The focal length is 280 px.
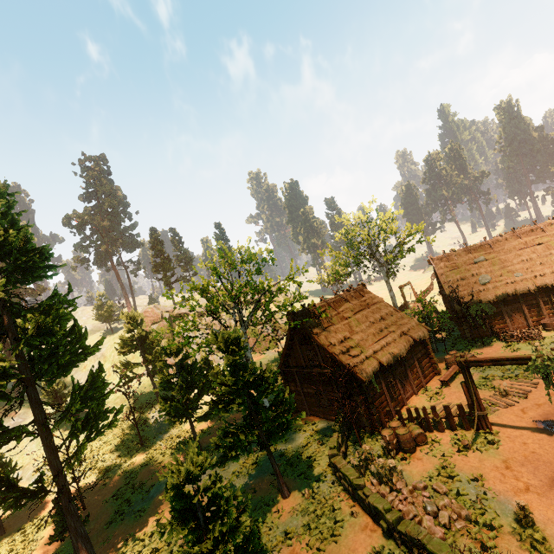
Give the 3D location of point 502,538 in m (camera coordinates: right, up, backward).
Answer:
(7.08, -8.22, -8.70)

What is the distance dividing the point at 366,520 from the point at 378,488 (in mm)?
1498

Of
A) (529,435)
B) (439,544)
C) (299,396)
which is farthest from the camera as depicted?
(299,396)

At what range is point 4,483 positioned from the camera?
49.9 ft

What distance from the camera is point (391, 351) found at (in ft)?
58.8

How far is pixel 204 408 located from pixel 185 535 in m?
24.4

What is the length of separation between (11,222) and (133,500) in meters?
19.6

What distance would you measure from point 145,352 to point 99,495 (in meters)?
13.4

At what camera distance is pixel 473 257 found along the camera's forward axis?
1053 inches

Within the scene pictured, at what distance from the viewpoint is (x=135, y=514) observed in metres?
17.7

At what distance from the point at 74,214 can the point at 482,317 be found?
75631 mm

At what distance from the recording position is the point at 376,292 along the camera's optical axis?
74.4 m

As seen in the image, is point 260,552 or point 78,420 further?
point 78,420

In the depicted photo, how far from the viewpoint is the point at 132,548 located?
14.9 metres

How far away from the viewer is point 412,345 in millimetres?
19922

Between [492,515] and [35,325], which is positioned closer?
[492,515]

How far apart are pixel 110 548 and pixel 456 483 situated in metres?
18.9

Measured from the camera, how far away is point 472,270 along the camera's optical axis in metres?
26.1

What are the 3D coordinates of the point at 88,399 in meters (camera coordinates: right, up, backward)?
(-10.92, -7.10, -16.06)

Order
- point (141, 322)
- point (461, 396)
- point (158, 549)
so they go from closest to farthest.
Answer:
point (158, 549) < point (461, 396) < point (141, 322)

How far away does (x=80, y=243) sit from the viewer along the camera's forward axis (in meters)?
68.6

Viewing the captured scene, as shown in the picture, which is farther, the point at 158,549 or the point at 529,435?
the point at 158,549

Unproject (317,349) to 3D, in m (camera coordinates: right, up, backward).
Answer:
(2.76, -4.95, -18.97)
